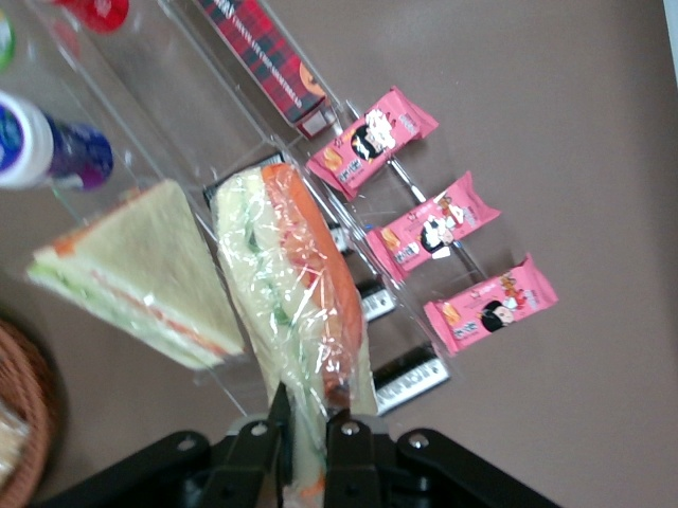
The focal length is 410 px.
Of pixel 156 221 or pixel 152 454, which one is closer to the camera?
pixel 152 454

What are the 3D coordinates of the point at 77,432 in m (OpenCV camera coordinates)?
(-0.326, 0.219, 0.496)

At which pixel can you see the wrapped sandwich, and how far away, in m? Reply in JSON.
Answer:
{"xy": [295, 291], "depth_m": 0.147}

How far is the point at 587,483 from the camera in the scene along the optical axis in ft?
1.534

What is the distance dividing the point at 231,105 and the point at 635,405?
566 millimetres

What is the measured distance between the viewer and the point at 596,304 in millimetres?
452

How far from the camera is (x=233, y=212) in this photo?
173 mm

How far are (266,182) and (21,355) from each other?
0.428 m

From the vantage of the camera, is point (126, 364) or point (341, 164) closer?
point (341, 164)

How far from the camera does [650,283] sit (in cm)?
44.8

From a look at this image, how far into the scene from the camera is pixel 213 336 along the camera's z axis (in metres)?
0.292

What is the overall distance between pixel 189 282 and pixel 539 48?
0.429 meters

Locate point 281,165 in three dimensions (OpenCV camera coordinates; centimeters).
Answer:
(-2.8, -4.1, 18.7)

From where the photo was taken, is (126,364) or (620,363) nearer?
(620,363)

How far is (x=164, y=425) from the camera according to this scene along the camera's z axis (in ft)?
1.605

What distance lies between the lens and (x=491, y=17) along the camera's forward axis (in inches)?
17.16

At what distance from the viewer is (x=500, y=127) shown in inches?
17.47

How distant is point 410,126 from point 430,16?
0.501ft
